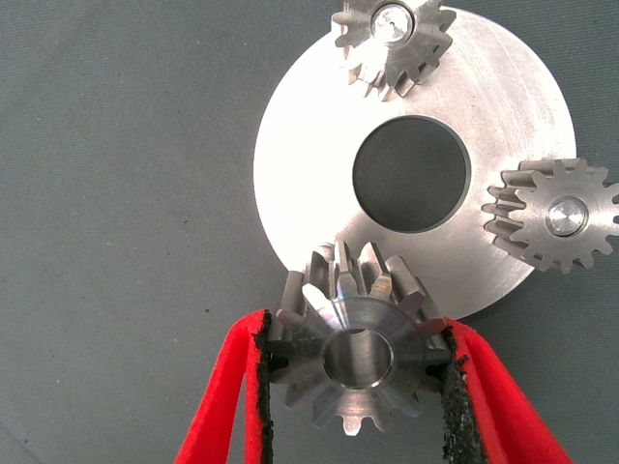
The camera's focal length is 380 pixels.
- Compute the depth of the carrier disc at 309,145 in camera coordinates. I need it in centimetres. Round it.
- Approximately 16 cm.
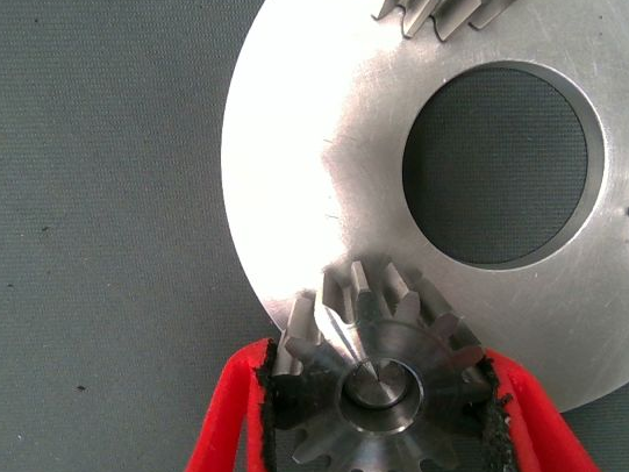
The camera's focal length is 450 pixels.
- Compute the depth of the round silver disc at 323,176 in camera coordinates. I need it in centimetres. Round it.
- Approximately 11 cm.
